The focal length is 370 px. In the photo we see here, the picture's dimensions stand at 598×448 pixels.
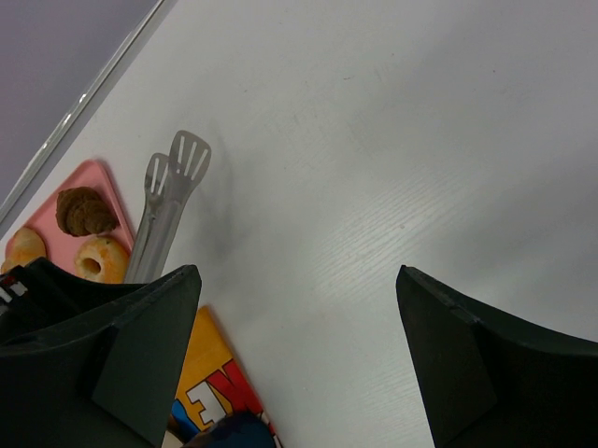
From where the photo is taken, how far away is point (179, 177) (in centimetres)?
43.9

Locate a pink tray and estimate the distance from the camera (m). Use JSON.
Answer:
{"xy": [98, 182], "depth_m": 0.530}

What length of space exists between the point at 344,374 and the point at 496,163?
24.1cm

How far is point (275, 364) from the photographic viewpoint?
403mm

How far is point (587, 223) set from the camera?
272 millimetres

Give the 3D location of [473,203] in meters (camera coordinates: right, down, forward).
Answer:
(0.149, -0.016, 0.308)

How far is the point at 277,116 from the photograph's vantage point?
395 millimetres

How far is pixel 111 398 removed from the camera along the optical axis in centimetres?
8.2

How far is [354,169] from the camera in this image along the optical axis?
14.02 inches

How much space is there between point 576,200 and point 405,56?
183 mm

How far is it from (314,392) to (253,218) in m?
0.195

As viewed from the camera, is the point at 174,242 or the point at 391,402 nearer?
the point at 391,402

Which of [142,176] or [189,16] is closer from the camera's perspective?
[189,16]

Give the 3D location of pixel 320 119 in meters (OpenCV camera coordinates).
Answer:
(0.025, -0.104, 0.372)

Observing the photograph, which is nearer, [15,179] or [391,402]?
[391,402]

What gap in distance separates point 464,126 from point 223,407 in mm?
397

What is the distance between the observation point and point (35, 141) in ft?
1.936

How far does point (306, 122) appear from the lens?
0.379 meters
